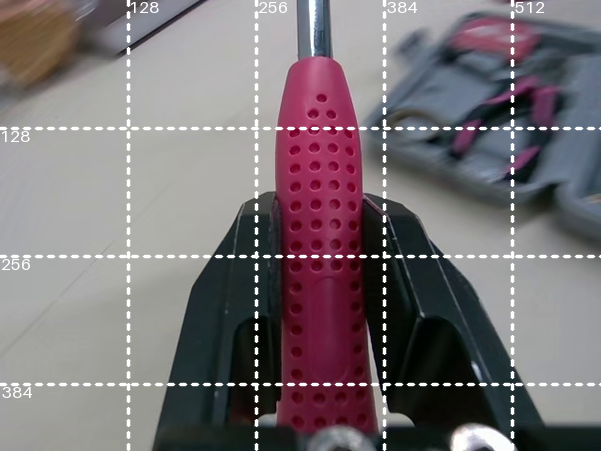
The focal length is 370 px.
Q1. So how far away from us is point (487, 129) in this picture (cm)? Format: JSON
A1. {"answer_cm": 23.8}

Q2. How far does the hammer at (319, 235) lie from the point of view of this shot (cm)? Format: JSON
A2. {"answer_cm": 8.2}

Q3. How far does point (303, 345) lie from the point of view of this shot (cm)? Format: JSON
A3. {"answer_cm": 8.0}

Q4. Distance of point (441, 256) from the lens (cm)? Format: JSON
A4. {"answer_cm": 6.5}

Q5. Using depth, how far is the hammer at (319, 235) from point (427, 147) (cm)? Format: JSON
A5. {"answer_cm": 17.9}

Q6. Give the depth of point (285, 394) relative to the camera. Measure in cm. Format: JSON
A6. {"answer_cm": 7.9}

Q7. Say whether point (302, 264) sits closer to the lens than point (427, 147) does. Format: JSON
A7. {"answer": true}

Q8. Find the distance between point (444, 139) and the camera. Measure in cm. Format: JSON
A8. {"answer_cm": 23.6}

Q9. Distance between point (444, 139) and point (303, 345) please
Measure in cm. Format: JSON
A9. {"answer_cm": 19.9}

